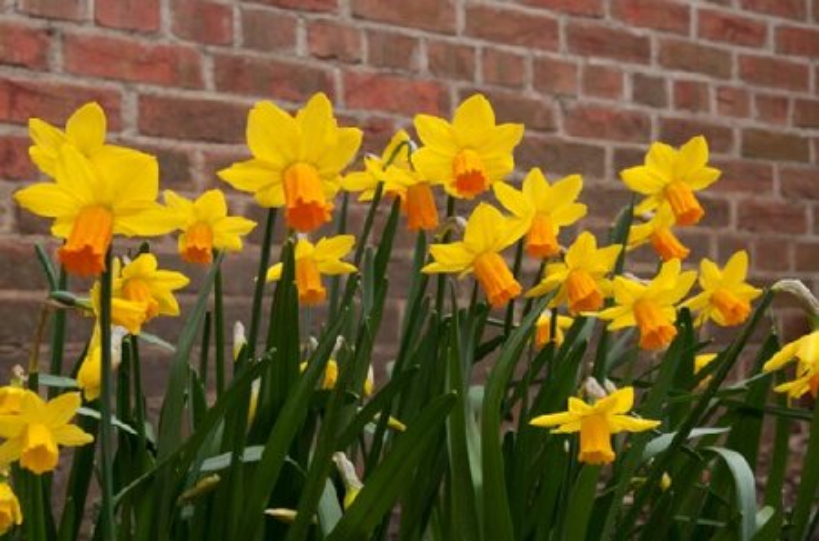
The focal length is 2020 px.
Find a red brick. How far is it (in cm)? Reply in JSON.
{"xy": [131, 61], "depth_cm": 255.7}
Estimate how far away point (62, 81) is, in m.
2.49
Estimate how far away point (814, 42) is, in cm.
353.2
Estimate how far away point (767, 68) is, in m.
3.44
